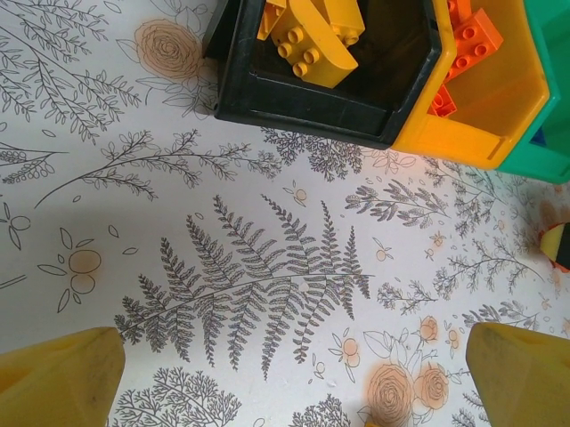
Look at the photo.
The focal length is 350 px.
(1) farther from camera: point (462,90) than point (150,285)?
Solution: yes
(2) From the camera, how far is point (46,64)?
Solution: 169mm
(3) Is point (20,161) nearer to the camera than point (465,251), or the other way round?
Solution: point (20,161)
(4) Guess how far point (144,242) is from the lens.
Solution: 172mm
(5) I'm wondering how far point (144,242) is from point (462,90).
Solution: 297mm
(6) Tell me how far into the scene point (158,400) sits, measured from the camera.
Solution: 158mm
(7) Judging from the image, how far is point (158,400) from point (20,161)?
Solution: 125mm
